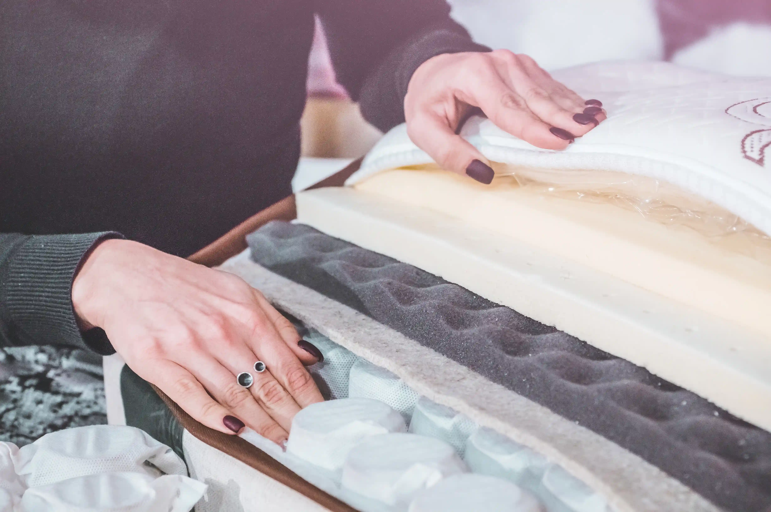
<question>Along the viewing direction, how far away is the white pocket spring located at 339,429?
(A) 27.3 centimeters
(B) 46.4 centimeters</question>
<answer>B</answer>
